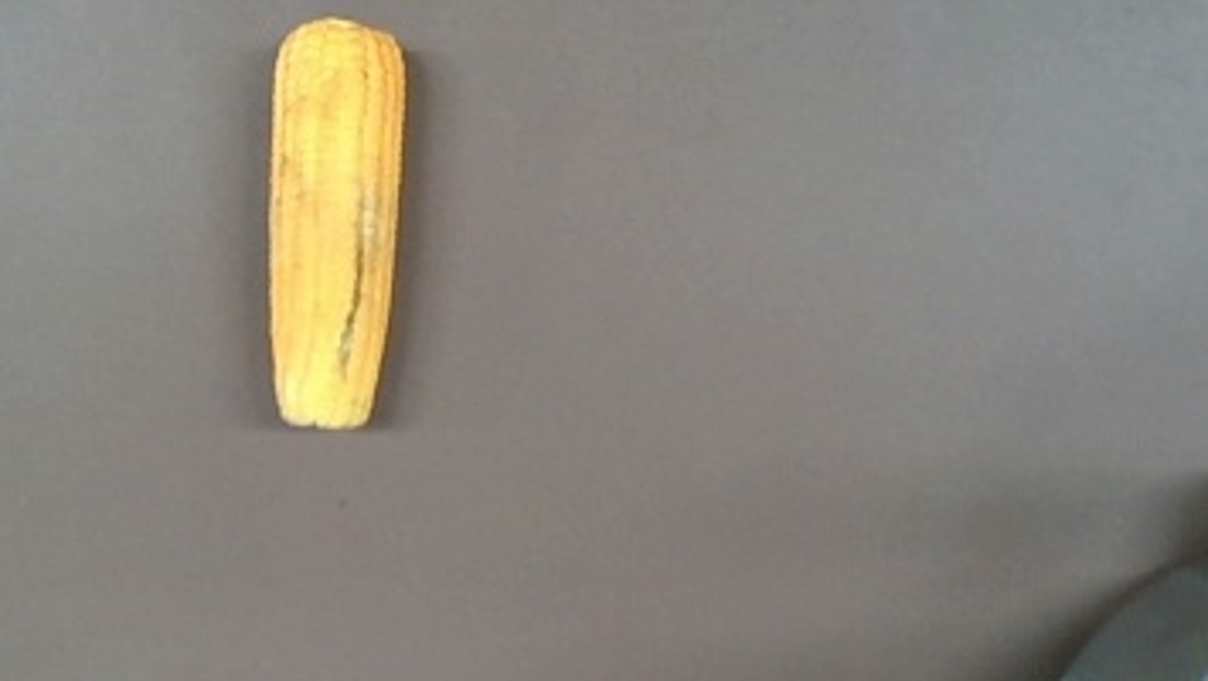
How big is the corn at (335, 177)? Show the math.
Physical size ≈ 15.4 cm
Edge pixels: (326, 427), (342, 18)
Size in pixels = √((342 - 326)² + (427 - 18)²) = 409 px
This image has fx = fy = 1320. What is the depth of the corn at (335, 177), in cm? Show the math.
Distance from the camera = focal length · physical size / size in pixels = 1320 · 15.4 / 409 = 49.7 cm
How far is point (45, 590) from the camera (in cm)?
56.3
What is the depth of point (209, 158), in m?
0.534
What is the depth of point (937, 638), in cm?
57.5
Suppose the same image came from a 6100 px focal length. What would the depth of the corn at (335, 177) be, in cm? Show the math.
Distance from the camera = focal length · physical size / size in pixels = 6100 · 15.4 / 409 = 229.7 cm
